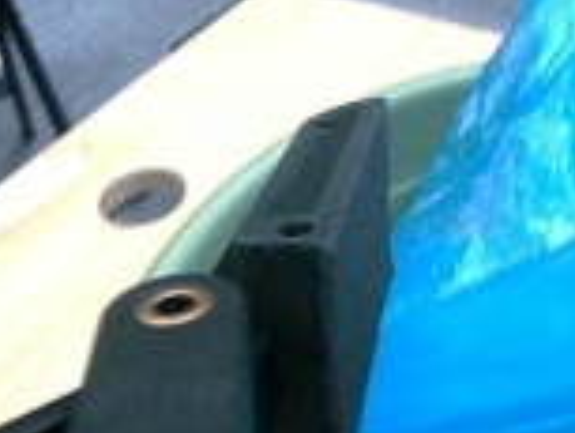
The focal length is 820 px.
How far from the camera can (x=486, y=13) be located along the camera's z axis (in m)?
1.647

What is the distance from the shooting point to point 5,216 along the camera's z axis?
0.514m

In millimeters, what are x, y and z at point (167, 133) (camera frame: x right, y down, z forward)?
(-74, -54, 550)

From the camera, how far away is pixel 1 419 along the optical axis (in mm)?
414

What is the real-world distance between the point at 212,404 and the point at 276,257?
0.017 meters

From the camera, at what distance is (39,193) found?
1.721 ft

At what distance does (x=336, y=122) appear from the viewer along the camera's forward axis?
0.101 metres

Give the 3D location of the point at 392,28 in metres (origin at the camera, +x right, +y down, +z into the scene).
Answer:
(0.079, -0.141, 0.606)

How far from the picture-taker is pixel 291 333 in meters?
0.079

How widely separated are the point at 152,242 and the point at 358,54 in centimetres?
20.8

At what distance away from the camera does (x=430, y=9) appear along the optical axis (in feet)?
5.512

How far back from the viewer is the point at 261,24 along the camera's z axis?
0.631 metres

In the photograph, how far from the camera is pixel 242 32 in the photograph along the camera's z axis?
0.629m

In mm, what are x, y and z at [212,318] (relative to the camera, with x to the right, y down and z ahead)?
(-6, 8, 73)

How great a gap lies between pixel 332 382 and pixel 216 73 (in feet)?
1.731
